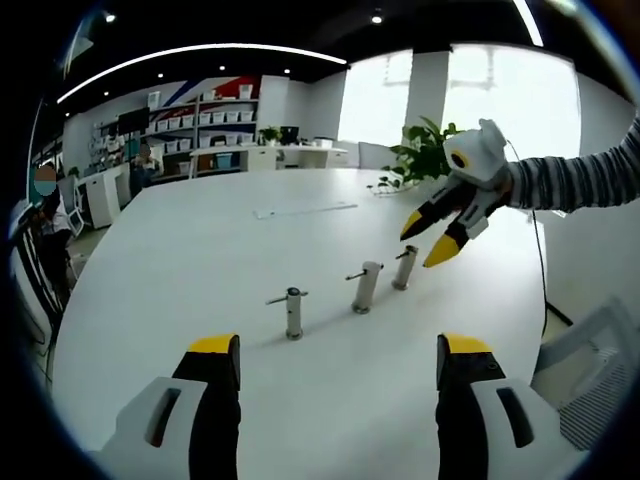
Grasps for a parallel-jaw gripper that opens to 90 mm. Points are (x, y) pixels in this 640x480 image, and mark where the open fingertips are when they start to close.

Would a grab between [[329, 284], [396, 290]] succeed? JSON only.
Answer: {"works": true}

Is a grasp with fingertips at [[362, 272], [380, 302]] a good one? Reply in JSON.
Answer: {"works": true}

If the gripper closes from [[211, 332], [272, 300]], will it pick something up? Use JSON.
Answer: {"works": false, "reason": "misses"}

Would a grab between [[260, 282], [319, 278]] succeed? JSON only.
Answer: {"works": false, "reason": "misses"}

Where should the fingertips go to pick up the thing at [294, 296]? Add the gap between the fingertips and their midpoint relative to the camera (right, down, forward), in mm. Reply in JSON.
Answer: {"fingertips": [[250, 317], [320, 310]], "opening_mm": 70, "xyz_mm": [-46, 67, 195]}

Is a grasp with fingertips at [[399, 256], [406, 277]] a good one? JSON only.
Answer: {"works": true}

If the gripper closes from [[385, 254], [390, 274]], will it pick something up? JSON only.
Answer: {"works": false, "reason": "misses"}

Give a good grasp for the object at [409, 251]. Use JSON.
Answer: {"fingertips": [[391, 261], [416, 270]]}

